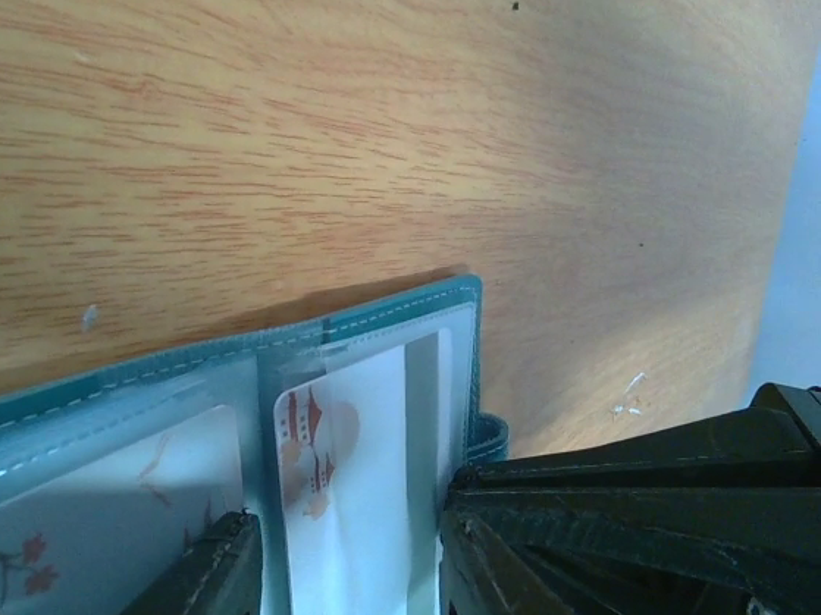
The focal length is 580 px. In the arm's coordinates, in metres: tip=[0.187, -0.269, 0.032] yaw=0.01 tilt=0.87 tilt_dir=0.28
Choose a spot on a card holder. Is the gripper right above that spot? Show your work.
Card holder: at (43, 504)
Spot straight below the gripper: (293, 515)
Error right in the image ≈ -0.041 m
Error up in the image ≈ 0.018 m
Image right, in the arm's axes = (cos(yaw), sin(yaw)) = (cos(0.01), sin(0.01)) = (1.000, 0.010)
Image up, in the arm's axes = (-sin(yaw), cos(yaw)) = (-0.010, 1.000)
Move = error right × image right + error up × image up = -0.041 × (1.000, 0.010) + 0.018 × (-0.010, 1.000) = (-0.041, 0.018) m
Target = tip + move = (0.187, -0.269) + (-0.041, 0.018) = (0.146, -0.251) m
Length of the move = √((-0.041)² + 0.018²) = 0.045 m
Lined up (within 0.02 m)? 0.045 ≥ 0.02, so no
